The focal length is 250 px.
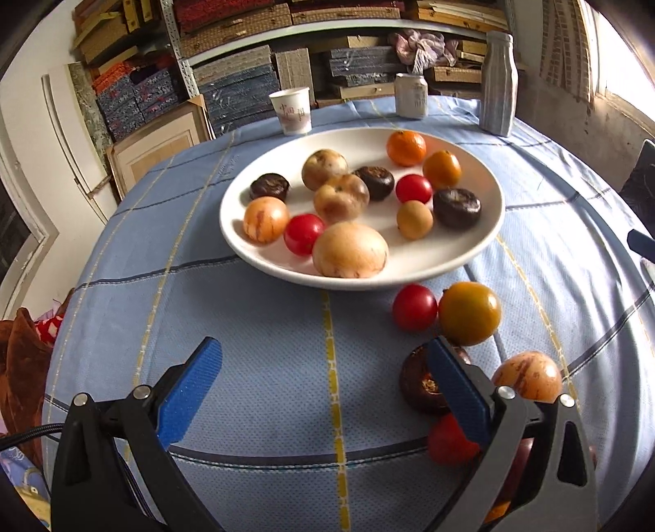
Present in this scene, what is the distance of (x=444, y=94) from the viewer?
974 millimetres

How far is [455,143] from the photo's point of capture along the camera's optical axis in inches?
12.35

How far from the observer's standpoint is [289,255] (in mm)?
188

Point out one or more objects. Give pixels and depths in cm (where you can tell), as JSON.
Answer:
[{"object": "blue checked tablecloth", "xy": [262, 368], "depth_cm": 14.6}, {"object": "white can", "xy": [410, 96], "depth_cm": 36.1}, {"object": "dark brown fruit", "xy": [418, 383], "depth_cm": 10.8}, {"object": "white plate", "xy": [262, 262]}, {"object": "red tomato", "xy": [414, 308], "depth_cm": 13.2}, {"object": "paper cup", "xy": [292, 111], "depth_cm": 37.1}]

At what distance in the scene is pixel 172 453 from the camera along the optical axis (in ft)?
0.357

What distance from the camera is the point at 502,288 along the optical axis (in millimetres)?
151

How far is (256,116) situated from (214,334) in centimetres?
126.8

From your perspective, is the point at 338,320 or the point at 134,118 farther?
the point at 134,118

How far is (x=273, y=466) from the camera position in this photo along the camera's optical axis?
10.4 centimetres

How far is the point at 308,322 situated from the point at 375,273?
5.6 cm

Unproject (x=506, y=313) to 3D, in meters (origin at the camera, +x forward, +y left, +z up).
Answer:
(0.138, -0.125, -0.030)

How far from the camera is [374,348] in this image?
144 millimetres

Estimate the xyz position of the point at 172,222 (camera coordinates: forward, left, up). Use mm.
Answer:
(283, 199, 63)

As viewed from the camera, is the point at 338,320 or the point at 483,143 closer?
the point at 338,320

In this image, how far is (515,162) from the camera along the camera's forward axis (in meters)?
0.266

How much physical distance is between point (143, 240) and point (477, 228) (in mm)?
370

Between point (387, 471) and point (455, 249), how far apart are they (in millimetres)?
148

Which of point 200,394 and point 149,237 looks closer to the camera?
point 200,394
